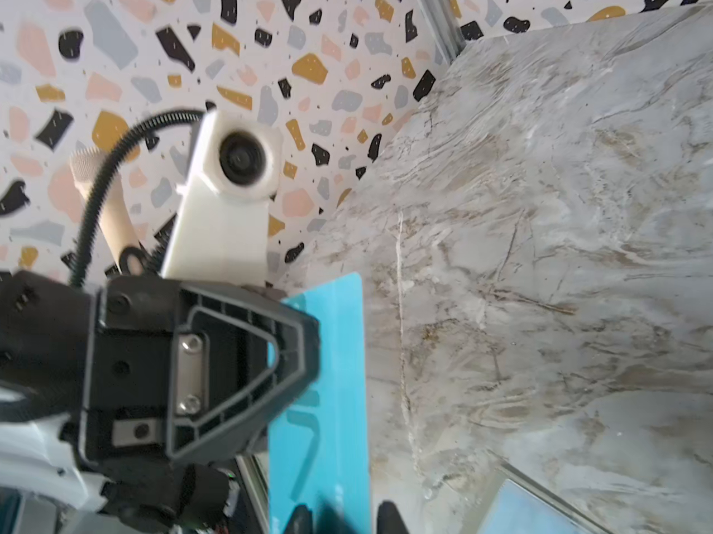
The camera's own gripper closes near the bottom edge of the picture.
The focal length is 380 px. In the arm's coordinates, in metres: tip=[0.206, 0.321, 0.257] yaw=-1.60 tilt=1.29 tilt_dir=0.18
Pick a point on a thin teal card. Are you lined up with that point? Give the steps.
Thin teal card: pixel (321, 393)
Where the gripper would land if it went straight down: (340, 522)
Gap right in the image: about 0.005 m (measured parallel to the ground, though from here the point appears left of the landing spot)
Gap up in the image: about 0.025 m
Image right, in the arm's axes = (cos(yaw), sin(yaw)) = (cos(-1.60), sin(-1.60)) = (-0.029, -1.000)
Image up, in the arm's axes = (-sin(yaw), cos(yaw)) = (1.000, -0.029)
Move = gap right * image right + gap up * image up = 0.005 * (-0.029, -1.000) + 0.025 * (1.000, -0.029) = (0.025, -0.006) m
New position = tip + move = (0.206, 0.321) + (0.025, -0.006) = (0.231, 0.315) m
Length of the move = sqrt(0.025^2 + (-0.006)^2) = 0.026 m
Lined up (within 0.02 m)? 0.026 >= 0.02, so no
